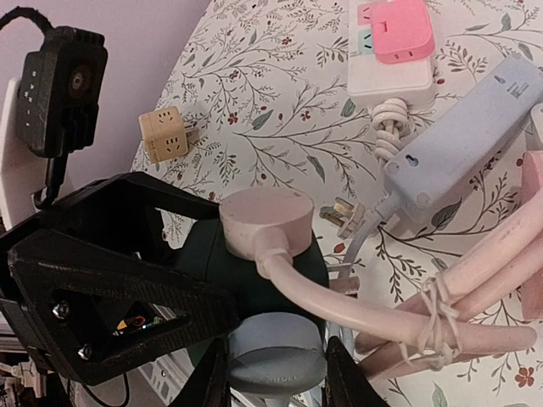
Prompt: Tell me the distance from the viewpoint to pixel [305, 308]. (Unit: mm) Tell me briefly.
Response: In this image, the depth of pixel [305, 308] is roughly 77 millimeters.

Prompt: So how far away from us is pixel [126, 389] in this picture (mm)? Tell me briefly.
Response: The distance between the lens and pixel [126, 389] is 380 millimeters.

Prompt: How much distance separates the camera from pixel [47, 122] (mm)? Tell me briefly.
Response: From the lens, pixel [47, 122] is about 87 millimeters away.

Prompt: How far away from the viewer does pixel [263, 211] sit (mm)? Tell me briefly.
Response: The distance from the camera to pixel [263, 211] is 104 millimeters.

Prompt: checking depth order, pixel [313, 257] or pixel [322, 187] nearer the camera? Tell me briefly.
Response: Looking at pixel [313, 257] and pixel [322, 187], what sits nearer the lens is pixel [313, 257].

